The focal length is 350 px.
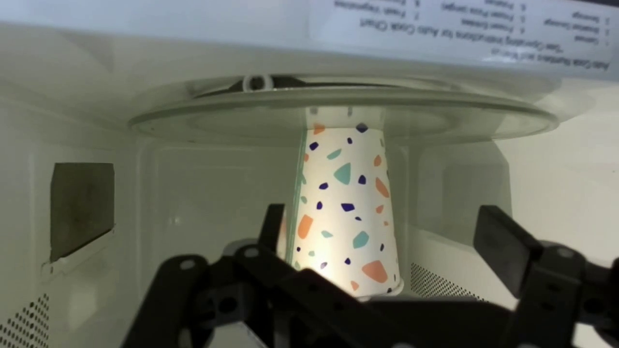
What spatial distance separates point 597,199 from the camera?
0.232 metres

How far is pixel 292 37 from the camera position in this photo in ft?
0.361

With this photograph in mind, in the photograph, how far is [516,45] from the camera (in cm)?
13.0

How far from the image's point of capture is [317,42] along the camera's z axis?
112 mm

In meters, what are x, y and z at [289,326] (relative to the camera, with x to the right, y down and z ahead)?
(-0.006, 0.042, 0.098)

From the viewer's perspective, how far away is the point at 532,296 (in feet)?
0.289

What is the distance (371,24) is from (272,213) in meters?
0.079

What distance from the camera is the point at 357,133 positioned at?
23.0 centimetres

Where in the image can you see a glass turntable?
(476, 120)

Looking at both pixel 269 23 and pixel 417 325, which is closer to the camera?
pixel 417 325

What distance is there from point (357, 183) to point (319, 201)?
0.089ft

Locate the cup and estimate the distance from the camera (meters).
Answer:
(346, 203), 0.225 meters

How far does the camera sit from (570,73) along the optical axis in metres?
0.137

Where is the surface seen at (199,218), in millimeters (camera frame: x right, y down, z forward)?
(-128, 50, 406)

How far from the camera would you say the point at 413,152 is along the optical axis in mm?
424

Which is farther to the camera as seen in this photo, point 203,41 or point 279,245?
point 279,245

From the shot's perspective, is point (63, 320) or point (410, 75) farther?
point (63, 320)

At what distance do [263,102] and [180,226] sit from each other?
300 millimetres

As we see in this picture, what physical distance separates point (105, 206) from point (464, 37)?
26.2 cm
